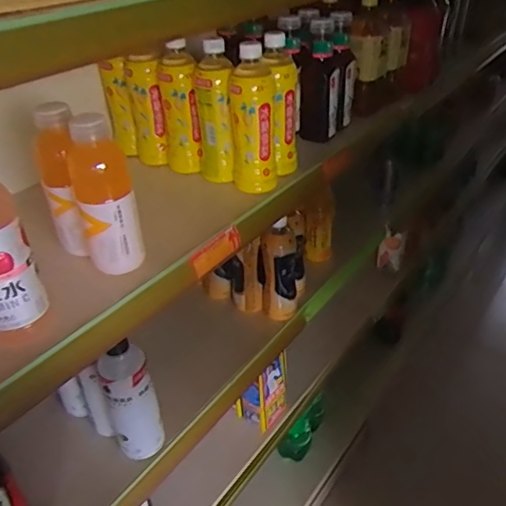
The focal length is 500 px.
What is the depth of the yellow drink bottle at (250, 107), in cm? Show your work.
Edge pixels: (251, 40), (256, 194)
Physical span ≈ 22.4 cm
Span in the image = sqrt((256 - 251)^2 + (194 - 40)^2) = 154 px
Distance = focal length * physical span / span in the image = 500 * 22.4 / 154 = 72.7 cm
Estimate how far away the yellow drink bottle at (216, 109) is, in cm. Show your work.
Edge pixels: (216, 37), (215, 183)
Physical span ≈ 21.9 cm
Span in the image = sqrt((216 - 215)^2 + (183 - 37)^2) = 146 px
Distance = focal length * physical span / span in the image = 500 * 21.9 / 146 = 75.0 cm
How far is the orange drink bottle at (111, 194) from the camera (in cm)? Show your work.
Edge pixels: (82, 112), (125, 273)
Physical span ≈ 18.8 cm
Span in the image = sqrt((125 - 82)^2 + (273 - 112)^2) = 167 px
Distance = focal length * physical span / span in the image = 500 * 18.8 / 167 = 56.3 cm
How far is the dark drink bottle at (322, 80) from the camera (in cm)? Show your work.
Edge pixels: (321, 17), (319, 142)
Physical span ≈ 22.0 cm
Span in the image = sqrt((321 - 319)^2 + (142 - 17)^2) = 125 px
Distance = focal length * physical span / span in the image = 500 * 22.0 / 125 = 88.0 cm
